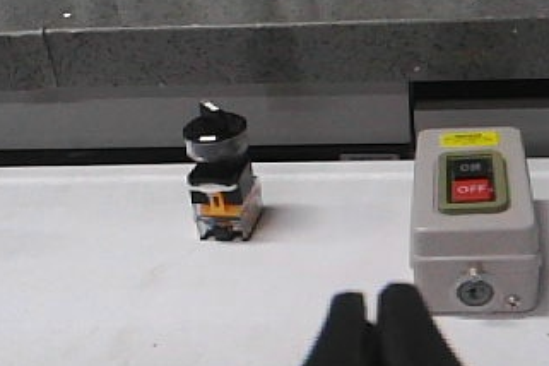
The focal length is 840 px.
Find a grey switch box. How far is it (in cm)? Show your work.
Pixel: (472, 218)
Opposite edges: (411, 220), (536, 220)
Size in the image = 536 - 411 = 125 px
Physical size ~ 5.6 cm
Depth = focal length * physical size / size in the image = 840 * 5.6 / 125 = 37.6 cm
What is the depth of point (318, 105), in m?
0.53
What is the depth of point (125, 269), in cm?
44.9
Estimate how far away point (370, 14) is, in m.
0.51
